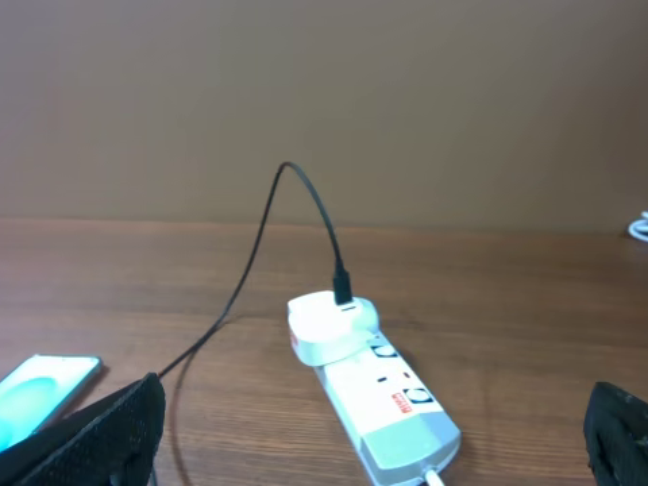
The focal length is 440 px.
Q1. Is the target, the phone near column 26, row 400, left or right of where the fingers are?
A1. left

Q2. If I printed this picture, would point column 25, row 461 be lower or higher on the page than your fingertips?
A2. lower

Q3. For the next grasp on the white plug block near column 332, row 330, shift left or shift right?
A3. left

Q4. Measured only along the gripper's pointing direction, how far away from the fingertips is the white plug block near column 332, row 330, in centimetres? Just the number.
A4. 20.6

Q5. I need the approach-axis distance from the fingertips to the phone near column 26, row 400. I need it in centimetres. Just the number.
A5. 17.7

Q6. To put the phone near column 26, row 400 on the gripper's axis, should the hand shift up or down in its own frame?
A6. down

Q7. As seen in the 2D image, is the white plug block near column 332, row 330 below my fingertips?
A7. no

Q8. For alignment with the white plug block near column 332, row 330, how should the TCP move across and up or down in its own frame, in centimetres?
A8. 3.4 left; 13.0 down

